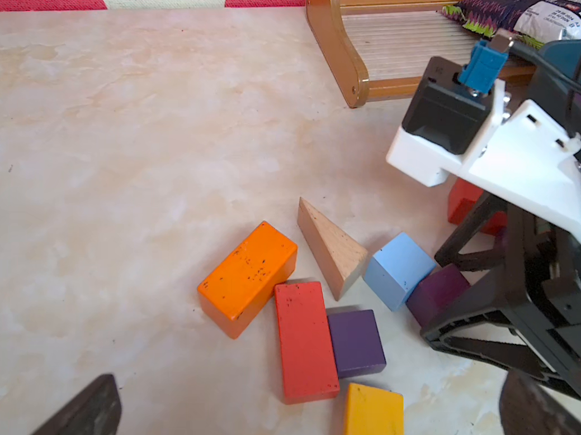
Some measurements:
Sweeping the gripper from the image's right edge toward its left edge, which object does it meet first, the light blue cube at (399, 263) or the orange block at (235, 289)? -> The light blue cube.
Of the two ends of the x-interval covering the red block at (310, 375) and the light blue cube at (399, 263), which, left or right, is set by the red block at (310, 375)? -> Left.
With a dark bar growing down from the image's top, would the purple brick at (354, 331) stay uncovered longer than the light blue cube at (399, 263)? -> Yes.
Would the left-right distance between the purple brick at (354, 331) and the orange block at (235, 289) start shrinking if the purple brick at (354, 331) rolled toward the left of the picture? -> Yes.
